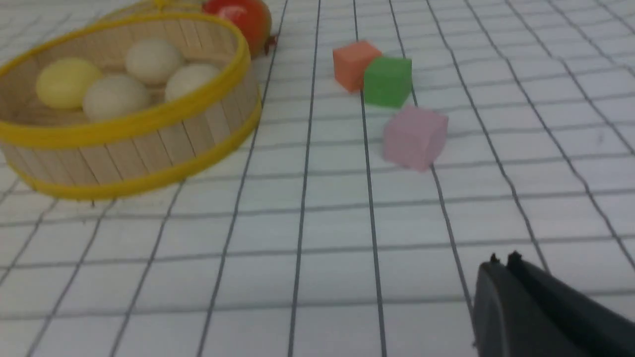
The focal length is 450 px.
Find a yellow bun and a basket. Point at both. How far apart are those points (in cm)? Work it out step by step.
Yellow bun: at (67, 77), depth ≈ 39.4 cm
Basket: at (82, 160), depth ≈ 32.0 cm
Gap in the image plane ≈ 9.3 cm
Depth gap = 39.4 - 32.0 = 7.4 cm
Straight-line distance = sqrt(gap in the image plane^2 + depth gap^2) = sqrt(9.3^2 + 7.4^2) = 11.9 cm
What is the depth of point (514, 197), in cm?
28.7
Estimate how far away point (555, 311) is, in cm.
8.5
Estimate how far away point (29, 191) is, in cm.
37.6
